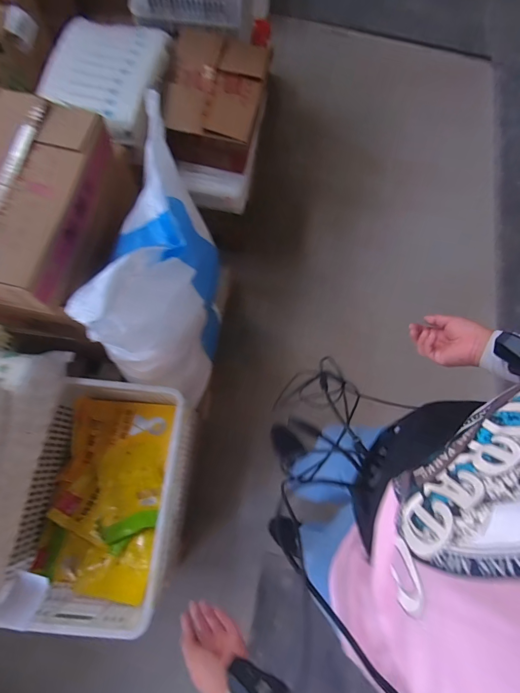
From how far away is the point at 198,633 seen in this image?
0.505m

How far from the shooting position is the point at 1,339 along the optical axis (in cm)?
104.3

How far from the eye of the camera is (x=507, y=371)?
46.1cm

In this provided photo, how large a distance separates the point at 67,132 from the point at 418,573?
2.905ft

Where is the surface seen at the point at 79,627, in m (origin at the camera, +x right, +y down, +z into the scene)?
(-0.373, 0.579, 0.741)

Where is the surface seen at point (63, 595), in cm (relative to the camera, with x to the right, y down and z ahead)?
(-46.5, 59.0, 85.1)

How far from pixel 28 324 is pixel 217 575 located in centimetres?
93.9

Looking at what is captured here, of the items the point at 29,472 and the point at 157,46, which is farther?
the point at 157,46

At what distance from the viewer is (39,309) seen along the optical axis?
69.7 cm

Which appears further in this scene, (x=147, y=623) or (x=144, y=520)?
(x=144, y=520)

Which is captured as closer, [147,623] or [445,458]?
[445,458]

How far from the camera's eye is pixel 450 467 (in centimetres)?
25.6

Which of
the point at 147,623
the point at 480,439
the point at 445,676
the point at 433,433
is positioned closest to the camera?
the point at 445,676

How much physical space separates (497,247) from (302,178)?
1079mm

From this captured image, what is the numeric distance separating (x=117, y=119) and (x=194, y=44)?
52.3 cm

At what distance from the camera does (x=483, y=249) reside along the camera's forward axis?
74.55 inches

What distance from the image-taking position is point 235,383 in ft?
4.204

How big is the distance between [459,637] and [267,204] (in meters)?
1.807

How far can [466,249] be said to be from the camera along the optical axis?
1.906m

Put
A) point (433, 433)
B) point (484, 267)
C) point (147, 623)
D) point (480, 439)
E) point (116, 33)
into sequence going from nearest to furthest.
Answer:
point (480, 439) < point (433, 433) < point (147, 623) < point (116, 33) < point (484, 267)

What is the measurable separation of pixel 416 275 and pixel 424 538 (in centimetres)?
195.9

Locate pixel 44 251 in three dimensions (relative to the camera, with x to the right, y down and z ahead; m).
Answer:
(-0.392, -0.173, 0.653)

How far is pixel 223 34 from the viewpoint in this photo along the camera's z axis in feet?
3.887
